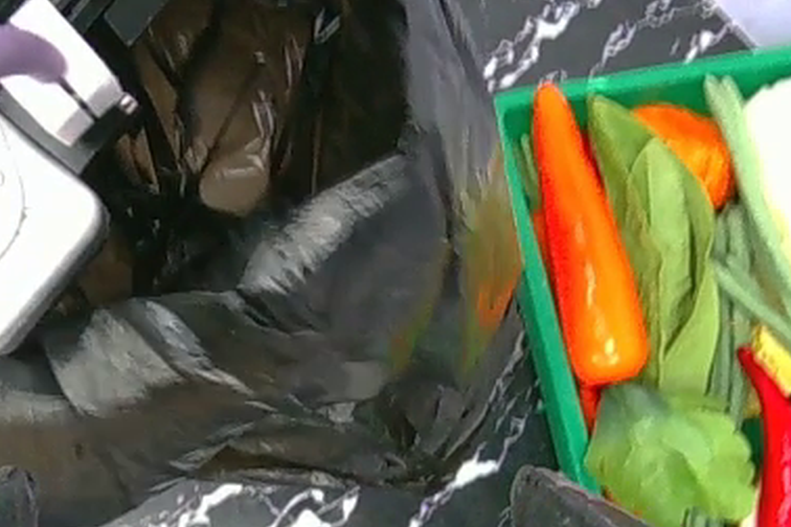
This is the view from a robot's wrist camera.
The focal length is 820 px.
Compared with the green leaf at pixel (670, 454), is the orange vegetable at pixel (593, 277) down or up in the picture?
Up
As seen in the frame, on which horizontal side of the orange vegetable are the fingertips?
Left
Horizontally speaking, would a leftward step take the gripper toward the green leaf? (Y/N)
N
